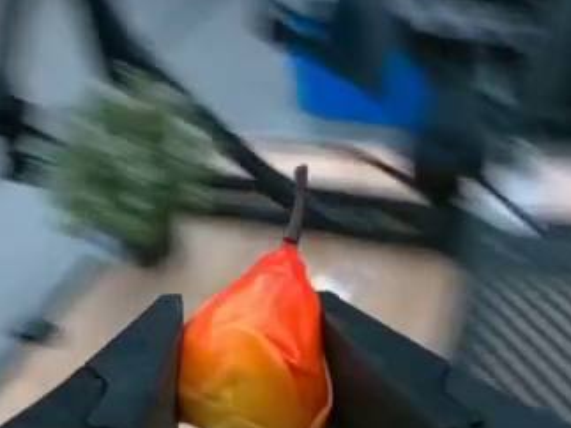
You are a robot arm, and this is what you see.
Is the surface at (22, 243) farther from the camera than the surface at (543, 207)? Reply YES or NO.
YES
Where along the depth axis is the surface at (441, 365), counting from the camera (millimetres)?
78
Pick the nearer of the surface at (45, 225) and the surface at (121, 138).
surface at (121, 138)
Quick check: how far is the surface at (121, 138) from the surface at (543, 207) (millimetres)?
463
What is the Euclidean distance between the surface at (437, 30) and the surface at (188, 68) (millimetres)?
2731
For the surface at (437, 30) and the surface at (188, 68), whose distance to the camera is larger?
surface at (188, 68)
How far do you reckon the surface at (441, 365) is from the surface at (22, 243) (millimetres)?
2215
